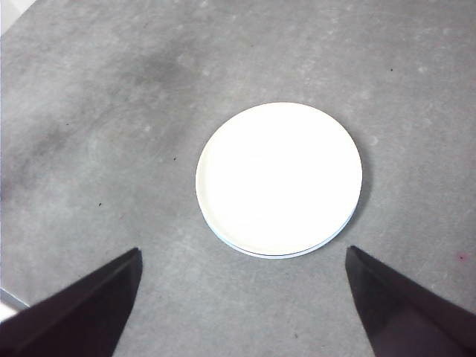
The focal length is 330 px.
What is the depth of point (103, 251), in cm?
43.9
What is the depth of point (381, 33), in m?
0.517
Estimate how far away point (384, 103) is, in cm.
45.9
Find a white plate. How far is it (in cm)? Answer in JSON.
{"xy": [279, 179], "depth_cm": 43.5}
